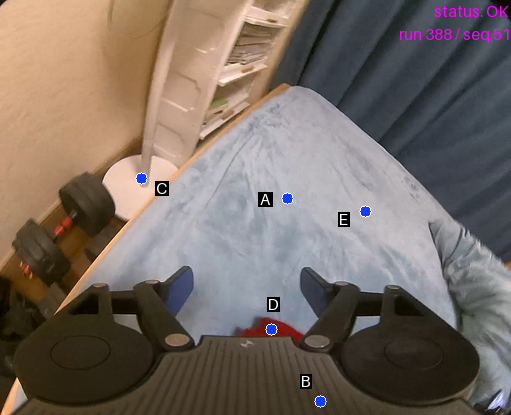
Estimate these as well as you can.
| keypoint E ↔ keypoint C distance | 0.75 metres |
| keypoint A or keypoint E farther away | keypoint E |
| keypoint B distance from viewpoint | 0.04 metres |
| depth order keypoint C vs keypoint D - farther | keypoint C |
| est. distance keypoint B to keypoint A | 0.46 metres |
